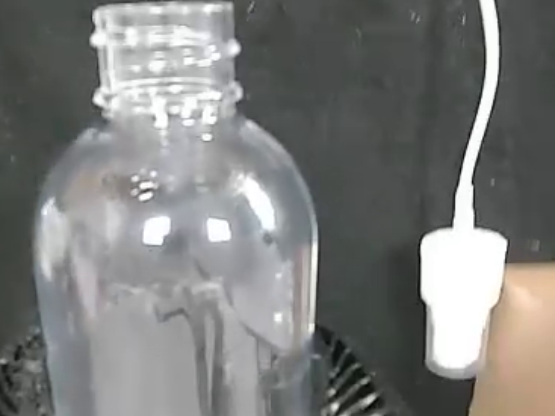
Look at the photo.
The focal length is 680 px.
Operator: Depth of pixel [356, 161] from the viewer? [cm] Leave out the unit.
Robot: 21
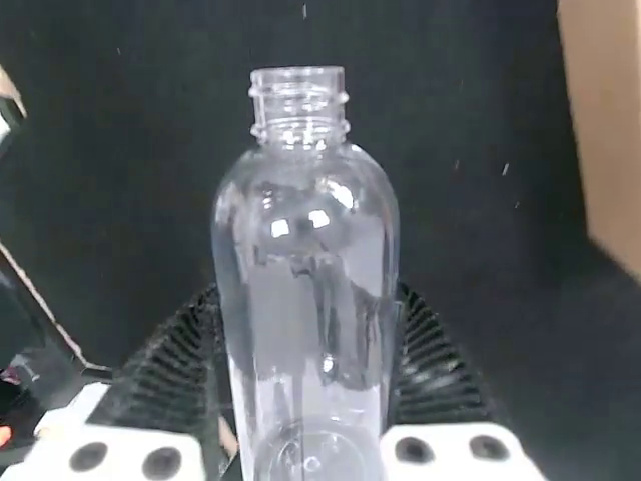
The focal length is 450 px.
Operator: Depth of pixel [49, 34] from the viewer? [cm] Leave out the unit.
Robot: 18
